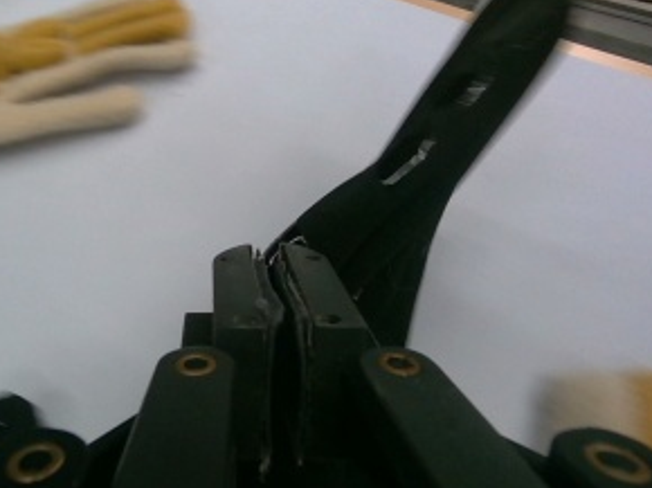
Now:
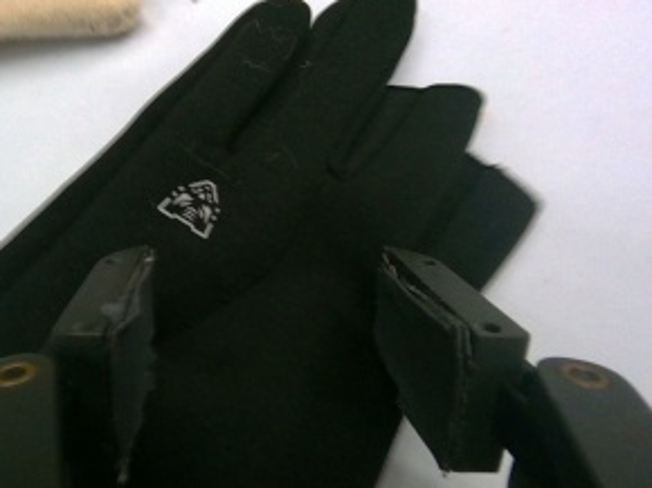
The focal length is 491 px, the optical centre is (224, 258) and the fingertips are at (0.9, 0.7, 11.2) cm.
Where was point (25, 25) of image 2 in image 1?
[65, 123]
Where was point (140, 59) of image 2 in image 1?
[142, 138]
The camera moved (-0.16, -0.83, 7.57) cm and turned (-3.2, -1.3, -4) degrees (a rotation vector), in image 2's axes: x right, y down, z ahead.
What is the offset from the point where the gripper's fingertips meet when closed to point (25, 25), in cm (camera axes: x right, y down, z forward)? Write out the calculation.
Match in image 1: (65, 123)
Lens distortion: small
Without the rotation = (65, 123) rotated by (3.2, 1.3, 4) degrees = (85, 83)
Shift in x = 85 - 25 = 60 px
Pixels from centre = 85 - 224 = -139 px
Depth = (focal length * move right - pixels from centre * move ahead) / shift = (491 * (-0.16) - (-139) * 7.57) / 60 = (-78.56 - (-1052.23)) / 60 = 973.67 / 60 = 16.2 cm
Right of the camera = (x - centre x) * depth / focal length = (25 - 224) * 16.2 / 491 = -6.6 cm
Down from the camera = (y - centre y) * depth / focal length = (25 - 258) * 16.2 / 491 = -7.7 cm
From the fingertips = (right, down, depth) - fingertips = (-6.6, -7.7, 16.2) - (0.9, 0.7, 11.2) = (-7.5, -8.4, 5.0) cm
Between the fingers? no
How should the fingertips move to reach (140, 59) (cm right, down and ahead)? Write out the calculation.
Match in image 1: (142, 138)
Lens distortion: small
Without the rotation = (142, 138) rotated by (3.2, 1.3, 4) degrees = (162, 104)
Shift in y = 104 - 59 = 45 px
Pixels from centre = 104 - 258 = -154 px
Depth = (focal length * move down - pixels from centre * move ahead) / shift = (491 * (-0.83) - (-154) * 7.57) / 45 = (-407.53 - (-1165.78)) / 45 = 758.25 / 45 = 16.9 cm
Right of the camera = (x - centre x) * depth / focal length = (140 - 224) * 16.9 / 491 = -2.9 cm
Down from the camera = (y - centre y) * depth / focal length = (59 - 258) * 16.9 / 491 = -6.8 cm
From the fingertips = (right, down, depth) - fingertips = (-2.9, -6.8, 16.9) - (0.9, 0.7, 11.2) = (-3.8, -7.5, 5.7) cm
Between the fingers? no
